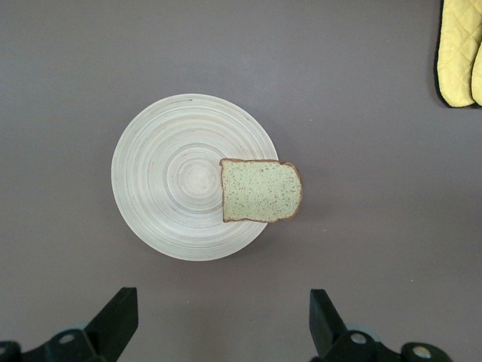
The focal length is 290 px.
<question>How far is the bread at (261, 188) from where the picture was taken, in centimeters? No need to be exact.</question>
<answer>around 51cm</answer>
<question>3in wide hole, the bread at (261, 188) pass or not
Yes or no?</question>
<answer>no</answer>
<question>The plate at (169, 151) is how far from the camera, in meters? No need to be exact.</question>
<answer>around 0.53m</answer>
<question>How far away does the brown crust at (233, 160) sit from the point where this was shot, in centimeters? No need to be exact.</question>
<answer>around 52cm</answer>
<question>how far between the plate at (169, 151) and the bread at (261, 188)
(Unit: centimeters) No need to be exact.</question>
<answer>around 18cm</answer>
